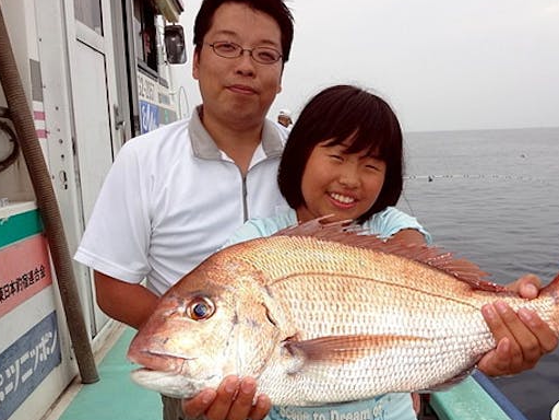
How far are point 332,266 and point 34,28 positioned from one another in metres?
2.90

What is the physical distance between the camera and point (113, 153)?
5.01m

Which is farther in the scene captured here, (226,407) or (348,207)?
(348,207)

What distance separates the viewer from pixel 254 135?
7.37ft

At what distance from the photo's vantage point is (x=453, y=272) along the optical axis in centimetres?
172

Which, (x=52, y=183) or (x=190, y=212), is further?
(x=52, y=183)

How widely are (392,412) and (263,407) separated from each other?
62 centimetres

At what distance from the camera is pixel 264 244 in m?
1.58

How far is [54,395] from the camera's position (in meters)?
3.65

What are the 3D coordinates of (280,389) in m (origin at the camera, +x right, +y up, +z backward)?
(0.00, -0.50, -1.44)

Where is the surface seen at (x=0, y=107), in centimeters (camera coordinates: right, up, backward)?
(-162, 59, -314)

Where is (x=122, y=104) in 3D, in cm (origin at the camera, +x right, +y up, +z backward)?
(-171, 115, -582)

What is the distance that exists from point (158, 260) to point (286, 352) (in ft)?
2.99

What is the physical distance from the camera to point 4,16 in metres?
3.36

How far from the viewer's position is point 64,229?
12.5 ft

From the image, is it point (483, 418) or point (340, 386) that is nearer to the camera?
point (340, 386)

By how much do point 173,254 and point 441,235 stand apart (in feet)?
59.5

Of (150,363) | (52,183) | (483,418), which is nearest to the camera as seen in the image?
(150,363)

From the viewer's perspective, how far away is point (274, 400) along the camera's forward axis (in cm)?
144

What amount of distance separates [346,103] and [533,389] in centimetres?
795

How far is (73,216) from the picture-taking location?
3.90m

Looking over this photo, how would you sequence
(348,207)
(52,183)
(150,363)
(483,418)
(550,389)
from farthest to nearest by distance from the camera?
(550,389) → (52,183) → (483,418) → (348,207) → (150,363)

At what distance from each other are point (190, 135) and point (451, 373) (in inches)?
53.2
